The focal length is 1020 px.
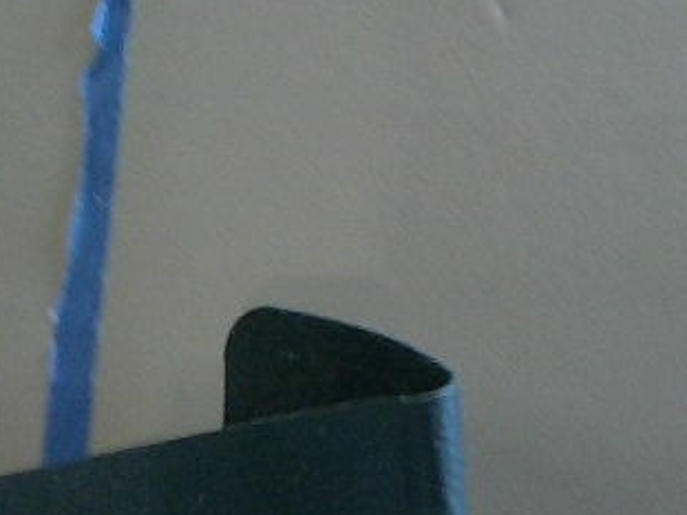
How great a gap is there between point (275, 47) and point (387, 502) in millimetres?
89

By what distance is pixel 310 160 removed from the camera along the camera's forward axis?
190 millimetres

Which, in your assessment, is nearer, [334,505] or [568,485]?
[334,505]

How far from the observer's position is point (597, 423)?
0.175m

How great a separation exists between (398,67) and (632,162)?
0.149ft

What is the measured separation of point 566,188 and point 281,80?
57 mm

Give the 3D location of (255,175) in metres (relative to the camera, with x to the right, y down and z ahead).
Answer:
(-0.017, -0.016, 0.193)

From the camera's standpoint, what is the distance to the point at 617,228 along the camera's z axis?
0.574 ft

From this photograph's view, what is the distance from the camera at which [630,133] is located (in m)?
0.174

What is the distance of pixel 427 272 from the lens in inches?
7.24

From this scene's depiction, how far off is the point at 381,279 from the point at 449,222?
0.016 m

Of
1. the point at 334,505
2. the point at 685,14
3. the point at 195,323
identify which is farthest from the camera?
the point at 195,323

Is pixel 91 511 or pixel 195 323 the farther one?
pixel 195 323

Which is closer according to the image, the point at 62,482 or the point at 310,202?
the point at 62,482

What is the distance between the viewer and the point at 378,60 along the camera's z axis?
187 millimetres

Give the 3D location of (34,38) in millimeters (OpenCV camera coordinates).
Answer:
(-64, -45, 209)

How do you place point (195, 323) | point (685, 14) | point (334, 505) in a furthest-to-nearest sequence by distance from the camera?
point (195, 323) > point (685, 14) > point (334, 505)

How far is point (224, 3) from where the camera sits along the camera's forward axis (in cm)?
19.6

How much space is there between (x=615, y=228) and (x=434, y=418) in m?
0.051

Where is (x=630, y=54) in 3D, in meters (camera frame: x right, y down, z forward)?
(0.050, -0.035, 0.175)

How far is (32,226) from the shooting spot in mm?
208

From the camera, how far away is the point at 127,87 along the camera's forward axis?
202 mm

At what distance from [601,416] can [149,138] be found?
0.326 feet
